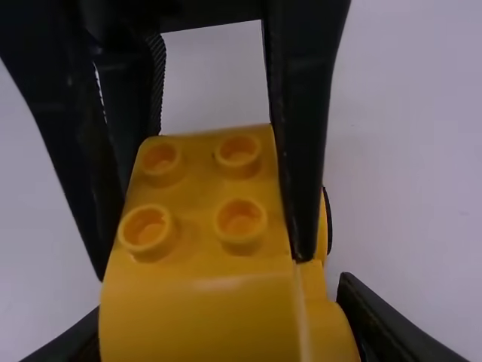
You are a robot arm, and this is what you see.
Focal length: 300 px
What lateral offset do the fingertips have to make up to be aligned with the studded block near (x=199, y=196), in millimeters?
9 millimetres to the left

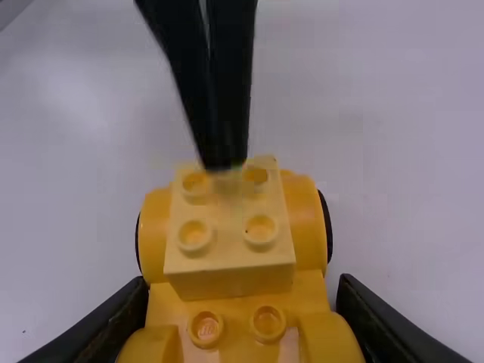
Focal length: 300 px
What lateral offset do the fingertips have to make up to be aligned with the pale yellow block near (x=228, y=265), in millimeters?
4 millimetres to the left

